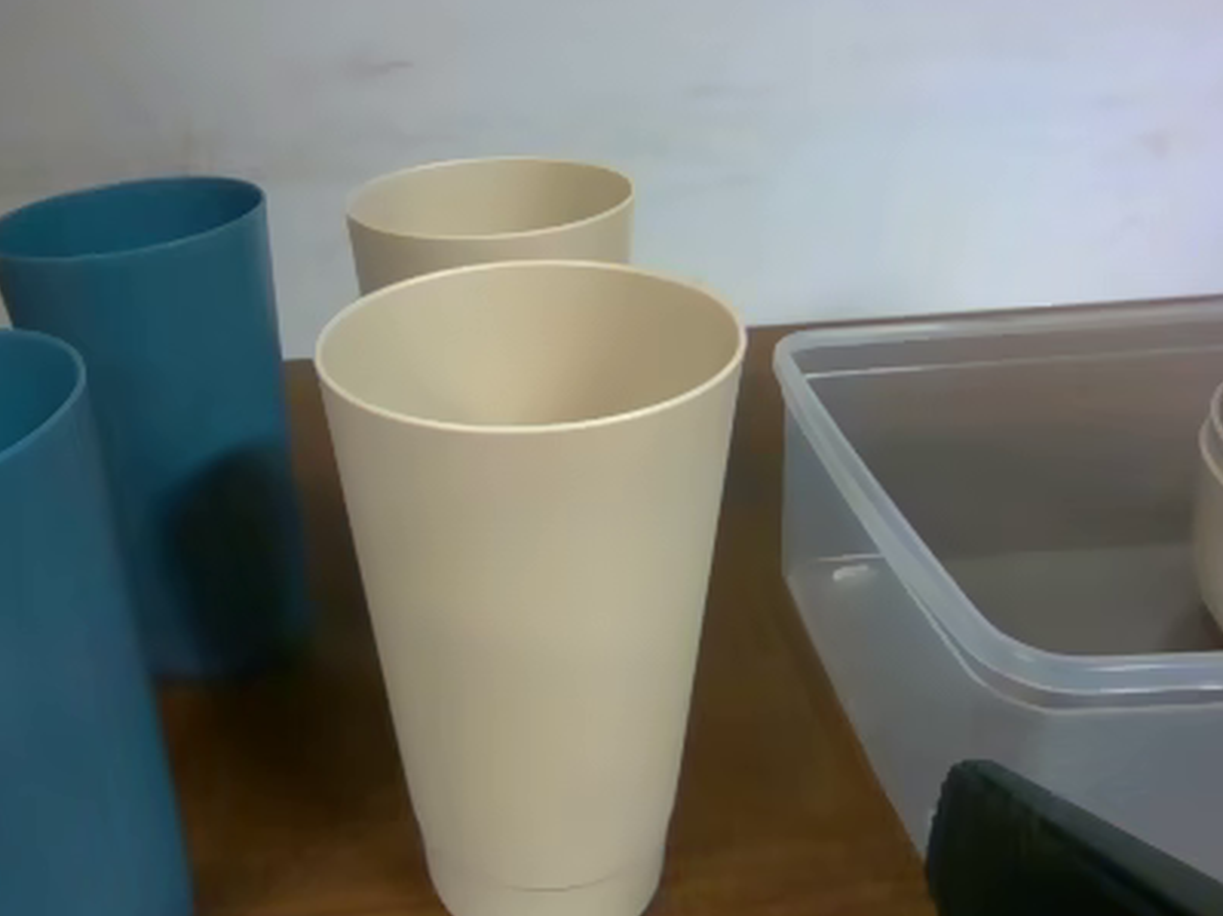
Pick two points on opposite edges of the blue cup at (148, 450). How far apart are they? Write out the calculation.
True size ≈ 17.9 cm
Opposite edges: (119, 186), (173, 676)
Size in pixels = sqrt((173 - 119)^2 + (676 - 186)^2) = 493 px
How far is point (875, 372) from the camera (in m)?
0.362
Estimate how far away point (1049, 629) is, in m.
0.365
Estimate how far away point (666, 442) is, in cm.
18.0
